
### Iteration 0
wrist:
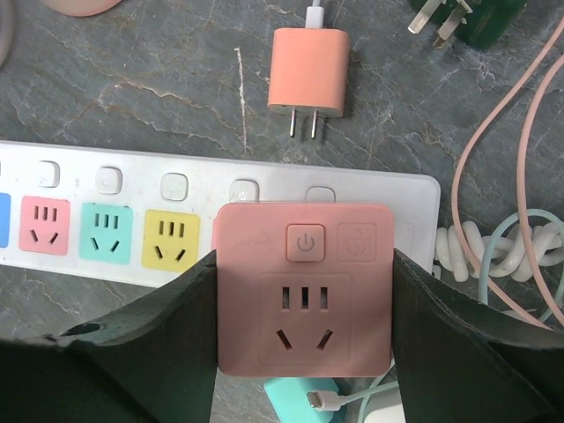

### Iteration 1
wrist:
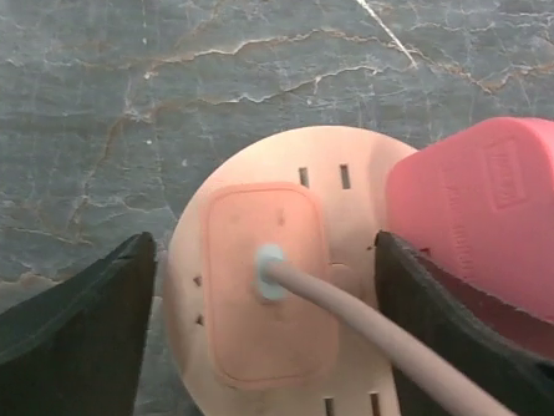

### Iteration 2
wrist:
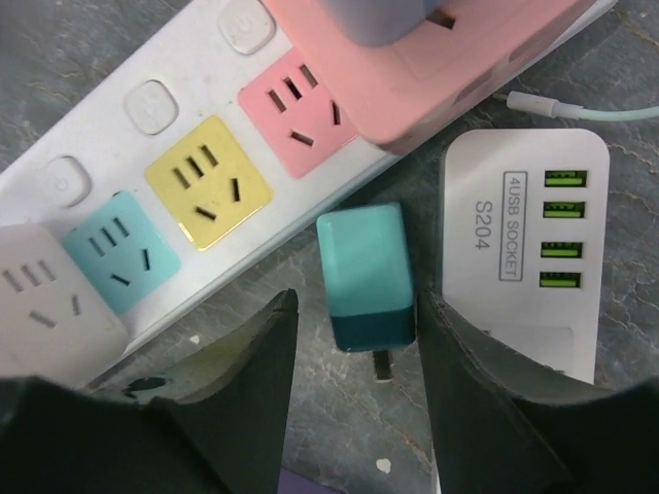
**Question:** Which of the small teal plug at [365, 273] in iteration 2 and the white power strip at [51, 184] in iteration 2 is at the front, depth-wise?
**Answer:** The small teal plug

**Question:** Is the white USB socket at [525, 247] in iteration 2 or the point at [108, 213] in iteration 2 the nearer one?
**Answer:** The white USB socket at [525, 247] in iteration 2

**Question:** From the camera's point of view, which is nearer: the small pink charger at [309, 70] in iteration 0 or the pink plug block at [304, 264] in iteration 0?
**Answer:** The pink plug block

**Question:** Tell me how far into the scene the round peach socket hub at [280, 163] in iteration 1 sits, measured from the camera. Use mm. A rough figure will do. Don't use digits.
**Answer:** One hundred forty-one millimetres

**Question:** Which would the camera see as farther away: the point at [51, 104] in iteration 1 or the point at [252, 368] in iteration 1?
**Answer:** The point at [51, 104] in iteration 1

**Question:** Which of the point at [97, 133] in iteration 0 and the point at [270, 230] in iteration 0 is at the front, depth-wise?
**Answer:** The point at [270, 230] in iteration 0

